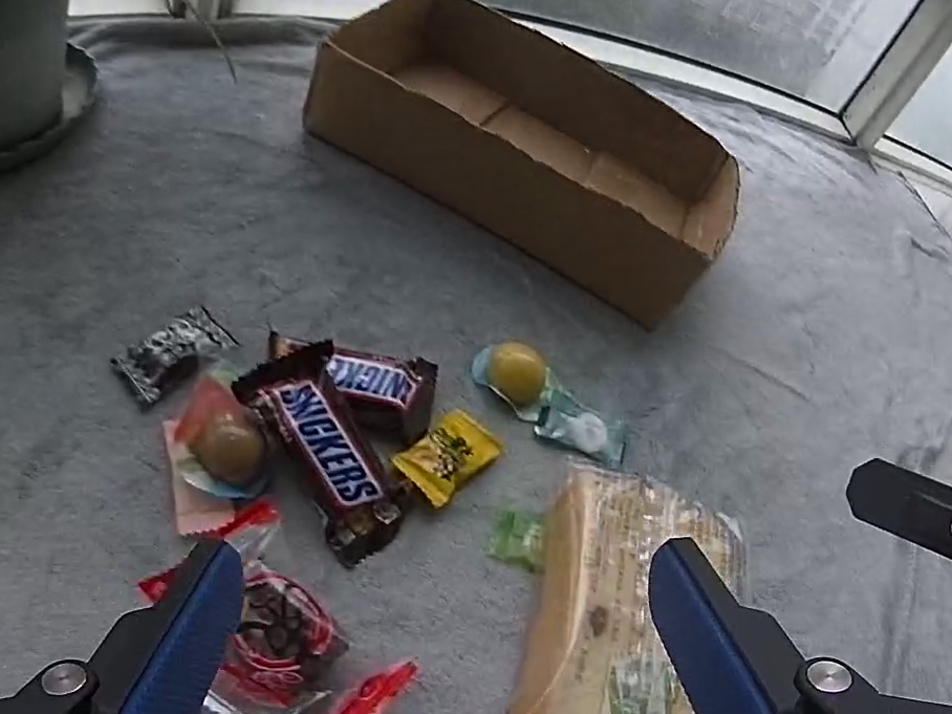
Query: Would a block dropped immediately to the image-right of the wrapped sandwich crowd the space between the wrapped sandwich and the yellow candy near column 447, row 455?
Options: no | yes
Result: no
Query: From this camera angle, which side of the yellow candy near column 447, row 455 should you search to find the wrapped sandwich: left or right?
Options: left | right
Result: right
